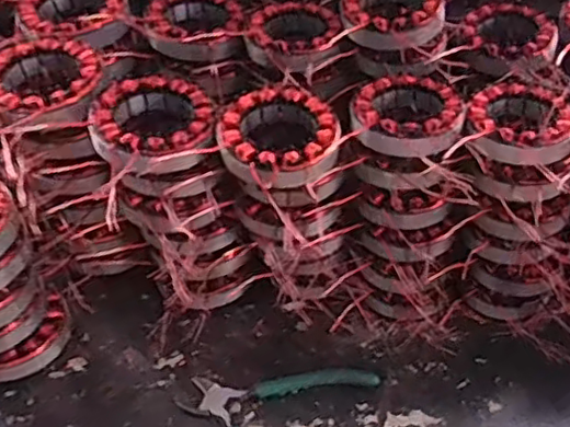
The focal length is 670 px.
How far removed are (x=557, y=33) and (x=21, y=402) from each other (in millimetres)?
541

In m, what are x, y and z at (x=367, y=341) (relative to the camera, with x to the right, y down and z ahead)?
(0.073, 0.111, 0.576)

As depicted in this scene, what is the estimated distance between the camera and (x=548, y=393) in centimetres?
52.0

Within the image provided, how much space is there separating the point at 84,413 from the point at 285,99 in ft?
0.945

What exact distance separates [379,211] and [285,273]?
101 millimetres

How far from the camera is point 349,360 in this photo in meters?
0.565

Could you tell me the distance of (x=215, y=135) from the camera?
50.6 centimetres

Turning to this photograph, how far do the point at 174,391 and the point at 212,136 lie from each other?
20.7 centimetres

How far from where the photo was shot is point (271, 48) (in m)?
0.580

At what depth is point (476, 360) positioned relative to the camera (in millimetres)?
551

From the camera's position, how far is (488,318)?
1.882ft

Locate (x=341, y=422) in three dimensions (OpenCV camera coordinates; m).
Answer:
(0.046, 0.165, 0.526)

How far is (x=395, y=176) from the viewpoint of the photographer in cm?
51.1

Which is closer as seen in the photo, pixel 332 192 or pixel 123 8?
pixel 332 192

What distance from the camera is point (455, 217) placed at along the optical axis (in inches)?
21.57

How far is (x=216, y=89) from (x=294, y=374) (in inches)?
10.03

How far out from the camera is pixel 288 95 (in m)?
0.526

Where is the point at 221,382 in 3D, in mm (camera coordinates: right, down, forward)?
(-48, 138, 558)

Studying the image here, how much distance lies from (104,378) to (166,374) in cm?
4.7
